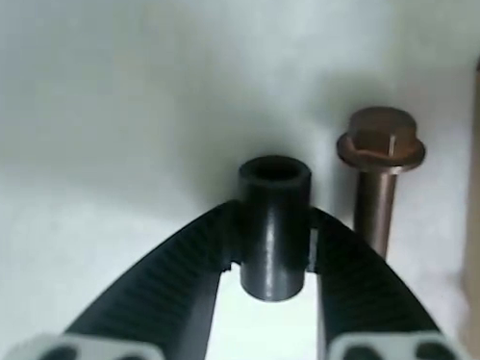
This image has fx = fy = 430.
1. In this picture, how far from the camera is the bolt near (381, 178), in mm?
123
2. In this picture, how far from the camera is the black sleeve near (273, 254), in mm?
123
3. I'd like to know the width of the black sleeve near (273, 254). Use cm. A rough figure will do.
2
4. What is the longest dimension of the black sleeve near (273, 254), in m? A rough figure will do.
0.04
